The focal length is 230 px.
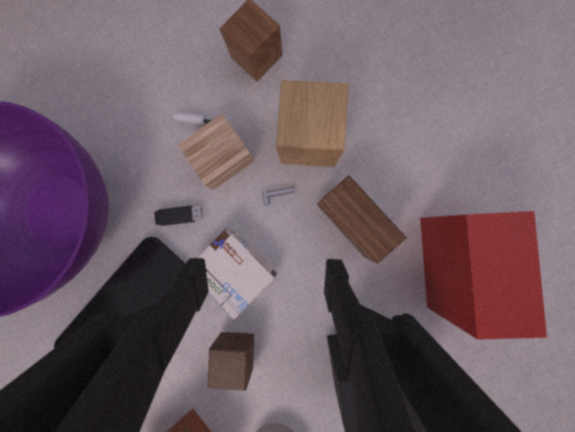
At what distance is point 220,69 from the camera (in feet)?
0.831

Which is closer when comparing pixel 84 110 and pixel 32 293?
pixel 32 293

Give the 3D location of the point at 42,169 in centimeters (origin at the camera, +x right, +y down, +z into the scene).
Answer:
(-26.6, -5.0, 25.1)

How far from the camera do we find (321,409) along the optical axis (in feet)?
0.761

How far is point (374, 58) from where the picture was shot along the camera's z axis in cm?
24.6

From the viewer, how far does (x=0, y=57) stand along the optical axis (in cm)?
26.7

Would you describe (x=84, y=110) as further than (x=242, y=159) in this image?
Yes

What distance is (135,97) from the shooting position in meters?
0.256

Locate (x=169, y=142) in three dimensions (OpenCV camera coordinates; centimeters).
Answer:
(-12.9, -8.0, 25.2)

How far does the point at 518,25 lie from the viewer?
0.787 ft

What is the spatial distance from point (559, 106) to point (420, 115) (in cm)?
13.7

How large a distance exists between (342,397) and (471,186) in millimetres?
228

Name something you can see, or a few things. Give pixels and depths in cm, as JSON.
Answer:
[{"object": "block", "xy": [361, 220], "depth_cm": 19.7}, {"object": "plug", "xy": [178, 215], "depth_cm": 23.9}, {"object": "box", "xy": [234, 272], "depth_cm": 21.8}, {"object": "cube", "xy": [231, 361], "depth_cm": 20.4}, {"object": "hex key", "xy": [276, 193], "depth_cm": 23.8}]

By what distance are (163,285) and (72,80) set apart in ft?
0.833

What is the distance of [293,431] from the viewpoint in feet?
0.760

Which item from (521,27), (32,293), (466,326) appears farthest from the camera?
(521,27)

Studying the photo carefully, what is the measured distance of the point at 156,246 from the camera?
0.239 meters

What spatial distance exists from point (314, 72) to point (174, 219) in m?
0.215
